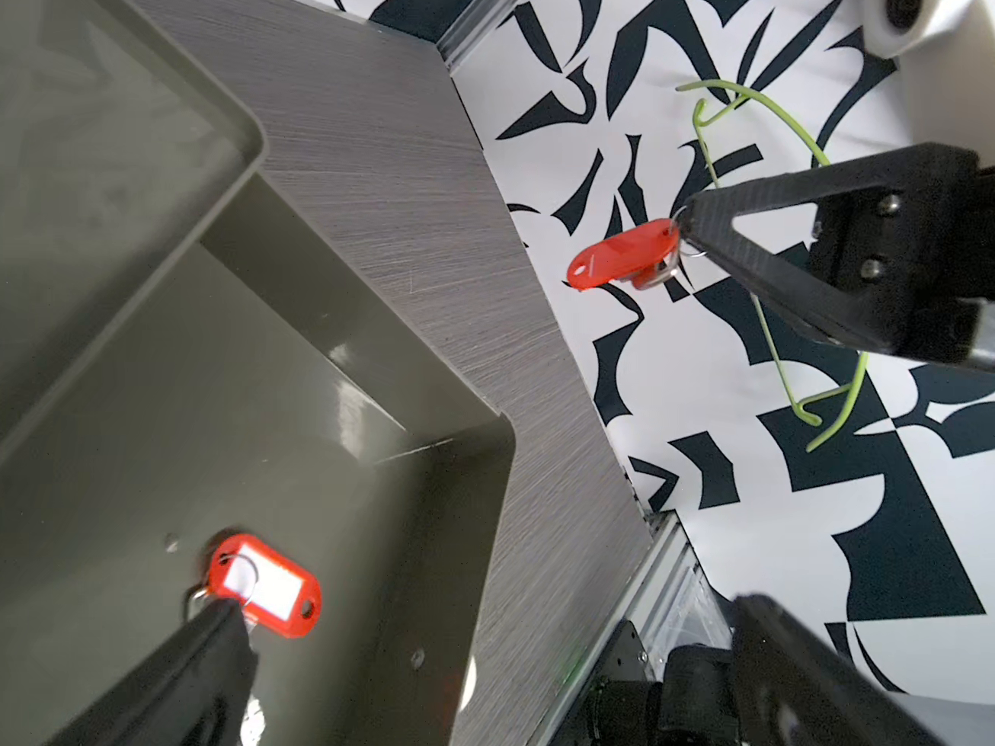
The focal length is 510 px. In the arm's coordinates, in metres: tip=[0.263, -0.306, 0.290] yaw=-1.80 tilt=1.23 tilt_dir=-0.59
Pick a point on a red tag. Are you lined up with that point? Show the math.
Red tag: at (251, 576)
Going straight down, the gripper lands at: (215, 670)
Gap right in the picture ≈ 0.003 m
Gap up in the picture ≈ 0.027 m
Picture right, in the arm's axes = (cos(yaw), sin(yaw)) = (cos(-1.80), sin(-1.80)) = (-0.227, -0.974)
Picture up, in the arm's axes = (-sin(yaw), cos(yaw)) = (0.974, -0.227)
Move = gap right × picture right + gap up × picture up = 0.003 × (-0.227, -0.974) + 0.027 × (0.974, -0.227) = (0.026, -0.009) m
Target = tip + move = (0.263, -0.306) + (0.026, -0.009) = (0.289, -0.315) m
Distance to move = √(0.026² + (-0.009)²) = 0.028 m
Lined up (within 0.02 m)? 0.028 ≥ 0.02, so no
